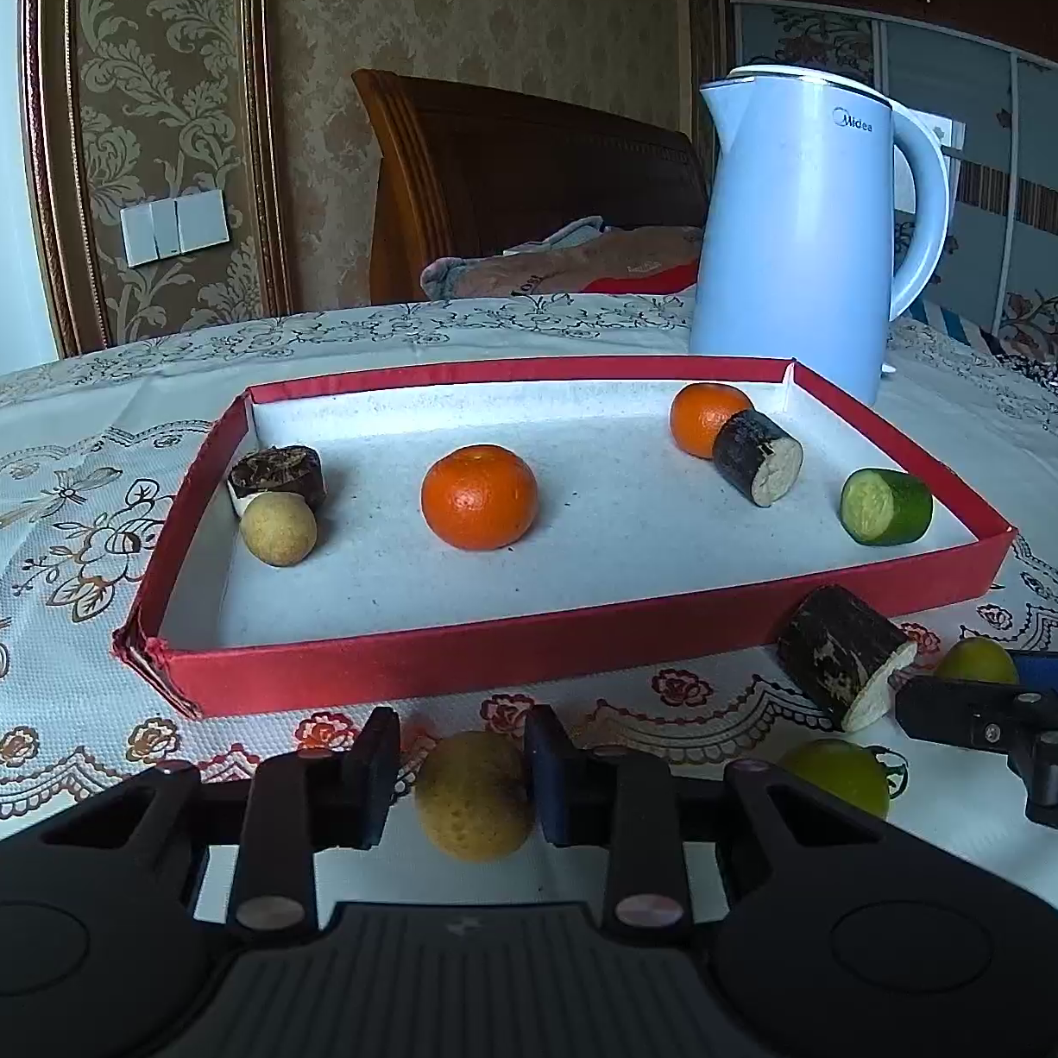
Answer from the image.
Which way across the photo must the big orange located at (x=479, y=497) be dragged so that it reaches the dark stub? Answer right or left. right
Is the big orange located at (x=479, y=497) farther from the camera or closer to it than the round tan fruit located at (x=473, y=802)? farther
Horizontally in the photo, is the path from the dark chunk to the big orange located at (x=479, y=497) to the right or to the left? right
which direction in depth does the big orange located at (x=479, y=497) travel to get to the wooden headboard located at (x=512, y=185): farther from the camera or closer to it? farther
